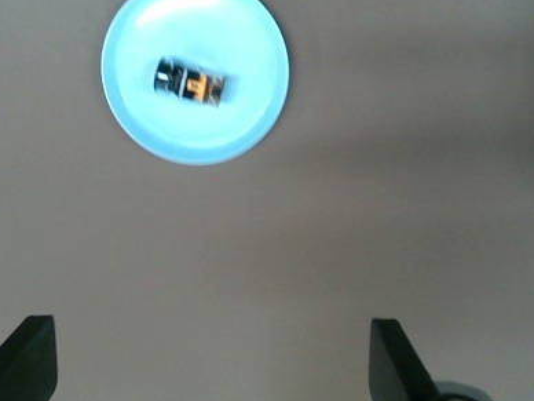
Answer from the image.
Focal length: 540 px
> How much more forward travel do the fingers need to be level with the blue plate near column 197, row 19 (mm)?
approximately 375 mm
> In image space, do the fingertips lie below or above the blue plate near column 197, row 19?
below
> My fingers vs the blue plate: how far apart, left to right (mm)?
39 mm to the left
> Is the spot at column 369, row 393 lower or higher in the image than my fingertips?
lower
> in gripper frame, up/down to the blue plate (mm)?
154 mm up
